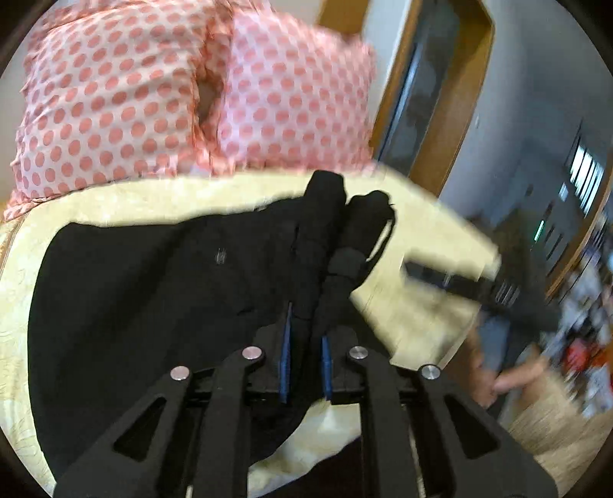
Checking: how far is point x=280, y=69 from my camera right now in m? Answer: I'd say 0.37 m.
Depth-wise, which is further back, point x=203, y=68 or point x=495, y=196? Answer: Point x=495, y=196 is further away.
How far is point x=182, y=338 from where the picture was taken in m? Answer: 0.14 m from the camera.
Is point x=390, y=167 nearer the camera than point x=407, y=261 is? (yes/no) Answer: No
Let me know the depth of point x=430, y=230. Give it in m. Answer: 0.43 m from the camera.
